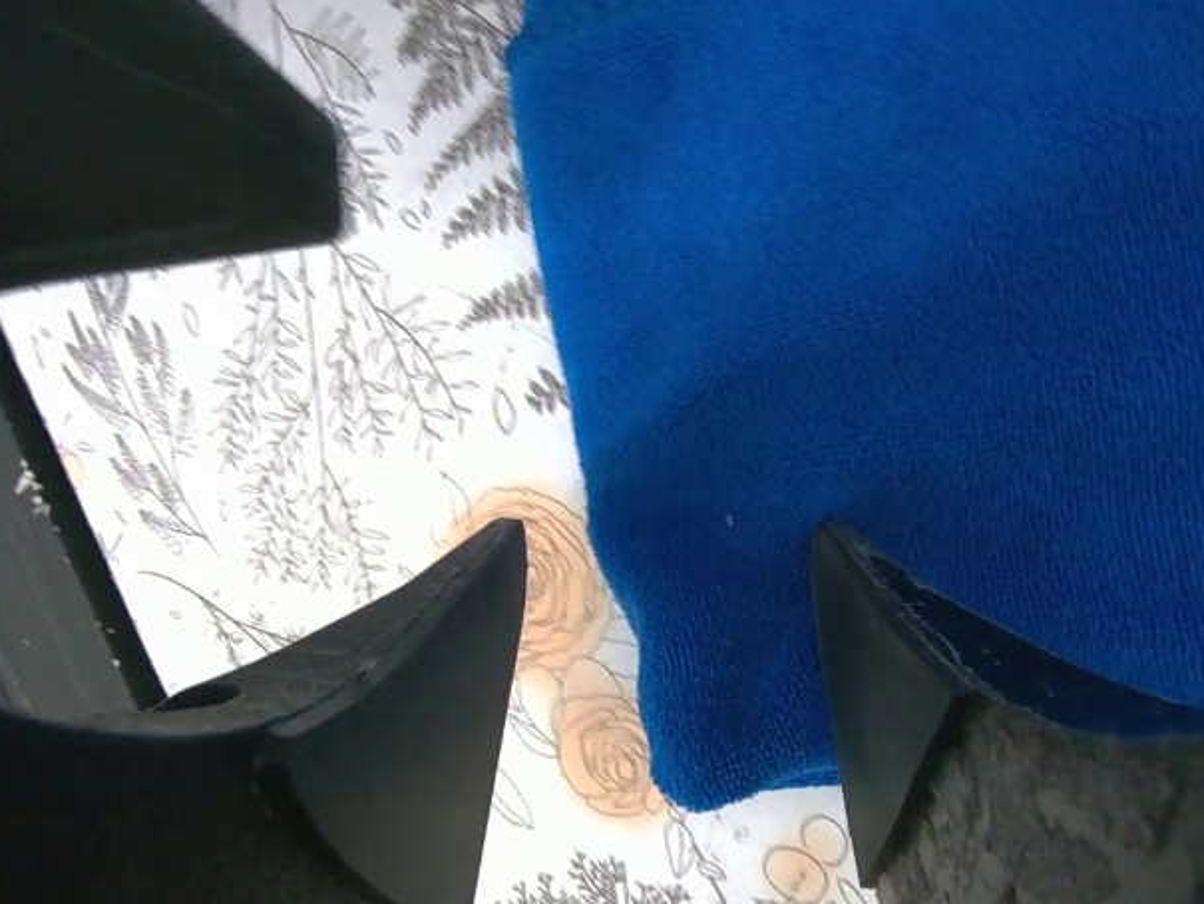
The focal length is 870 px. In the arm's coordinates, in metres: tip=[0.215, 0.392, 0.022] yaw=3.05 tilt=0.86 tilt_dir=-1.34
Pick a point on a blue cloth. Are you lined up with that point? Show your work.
Blue cloth: pixel (1023, 222)
Spot straight below the gripper: (680, 529)
Gap right in the picture: about 0.056 m
Gap up in the picture: about 0.052 m
Picture right, in the arm's axes = (cos(yaw), sin(yaw)) = (cos(3.05), sin(3.05)) = (-0.996, 0.091)
Picture up, in the arm's axes = (-sin(yaw), cos(yaw)) = (-0.091, -0.996)
Move = gap right * picture right + gap up * picture up = 0.056 * (-0.996, 0.091) + 0.052 * (-0.091, -0.996) = (-0.061, -0.047) m
New position = tip + move = (0.215, 0.392) + (-0.061, -0.047) = (0.154, 0.345) m
Length of the move = sqrt((-0.061)^2 + (-0.047)^2) = 0.077 m
Lined up (within 0.02 m)? 0.077 >= 0.02, so no
